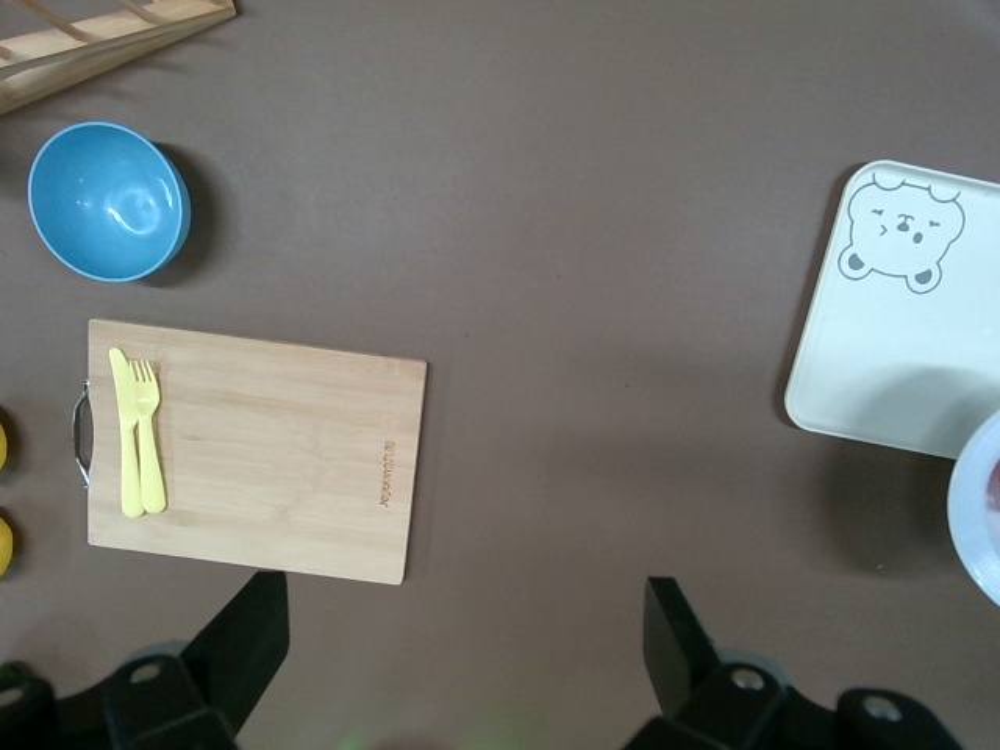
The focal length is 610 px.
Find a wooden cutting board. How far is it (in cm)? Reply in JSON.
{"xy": [289, 441], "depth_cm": 60.6}
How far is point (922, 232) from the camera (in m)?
0.579
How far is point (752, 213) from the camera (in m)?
0.579
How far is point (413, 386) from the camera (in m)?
0.595
